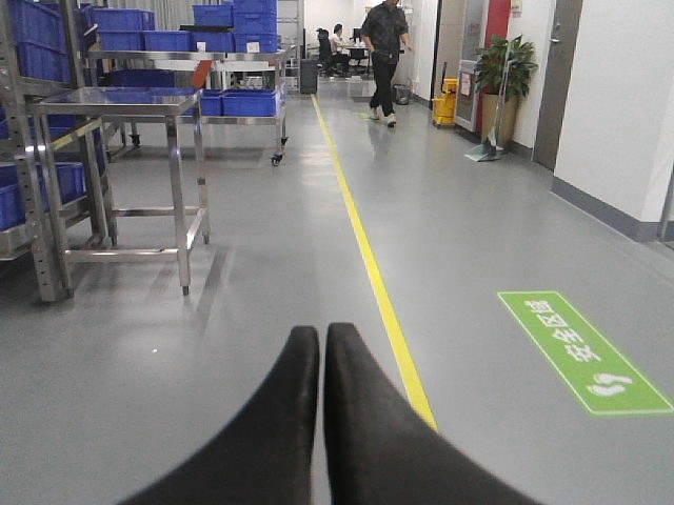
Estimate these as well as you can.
**Question:** Which one is more in the foreground, the white wall near (621, 105) or the steel table near (127, 105)? Reply in plain English.
**Answer:** The steel table, it seems.

**Question:** Which one is more in the foreground, pixel (526, 293) or pixel (579, 39)? Reply in plain English.
**Answer:** Pixel (526, 293), it seems.

**Question:** Which one is more in the foreground, pixel (136, 224) or pixel (627, 334)? Reply in plain English.
**Answer:** Pixel (627, 334), it seems.

**Question:** Which one is more in the foreground, pixel (616, 182) or pixel (86, 152)? Reply in plain English.
**Answer:** Pixel (86, 152), it seems.

**Question:** Between the white wall near (621, 105) and the steel table near (127, 105), what's the distance? Round it. Reply in plain English.
**Answer:** roughly 2.5 metres

**Question:** What's the camera depth reading for pixel (569, 459)? Round it. Reply in plain English.
**Answer:** It's roughly 1.3 metres from the lens.

**Question:** Not the pixel distance, the real one: how far is pixel (86, 152) from pixel (136, 224)? Round it. Reply in plain English.
**Answer:** Roughly 0.6 metres.

